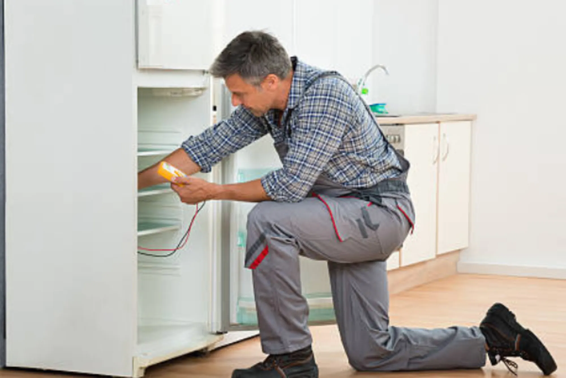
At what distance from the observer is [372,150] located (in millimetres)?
4026

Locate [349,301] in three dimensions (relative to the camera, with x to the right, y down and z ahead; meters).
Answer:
(0.21, 0.35, 4.19)

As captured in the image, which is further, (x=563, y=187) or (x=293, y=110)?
(x=563, y=187)

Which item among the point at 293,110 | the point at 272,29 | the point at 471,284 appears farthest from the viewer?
the point at 471,284

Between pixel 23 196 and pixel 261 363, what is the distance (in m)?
0.91

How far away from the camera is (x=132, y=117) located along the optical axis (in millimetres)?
3879

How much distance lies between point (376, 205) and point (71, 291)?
3.18 feet

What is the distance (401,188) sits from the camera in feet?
13.6

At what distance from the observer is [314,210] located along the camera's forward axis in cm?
392

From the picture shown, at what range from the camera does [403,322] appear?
17.8 feet

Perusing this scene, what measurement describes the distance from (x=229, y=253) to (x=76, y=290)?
2.01 feet

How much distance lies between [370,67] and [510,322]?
11.4 ft

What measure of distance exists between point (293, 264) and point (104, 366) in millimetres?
684

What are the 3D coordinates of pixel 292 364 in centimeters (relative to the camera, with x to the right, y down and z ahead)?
(3, 51, 389)

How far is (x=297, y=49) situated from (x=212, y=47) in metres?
1.67

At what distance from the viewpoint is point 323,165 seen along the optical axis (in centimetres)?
384

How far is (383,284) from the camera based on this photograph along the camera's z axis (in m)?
4.23

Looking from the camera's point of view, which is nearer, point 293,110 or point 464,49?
point 293,110

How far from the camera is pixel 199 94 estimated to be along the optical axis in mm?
4331

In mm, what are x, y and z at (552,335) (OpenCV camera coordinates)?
(1024, 558, 5056)

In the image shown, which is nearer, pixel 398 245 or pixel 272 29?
pixel 398 245

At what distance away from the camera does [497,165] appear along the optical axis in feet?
23.7

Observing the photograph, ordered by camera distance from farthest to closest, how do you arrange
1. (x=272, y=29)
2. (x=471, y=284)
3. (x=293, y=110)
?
(x=471, y=284), (x=272, y=29), (x=293, y=110)
